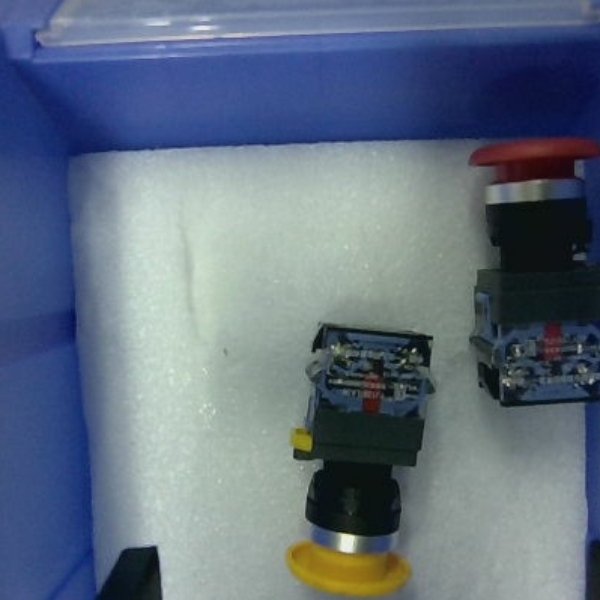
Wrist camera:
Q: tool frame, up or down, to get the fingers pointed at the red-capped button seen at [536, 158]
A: up
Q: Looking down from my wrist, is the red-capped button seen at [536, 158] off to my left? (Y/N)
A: N
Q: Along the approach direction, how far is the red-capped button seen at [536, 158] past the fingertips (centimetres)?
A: 5.8 cm
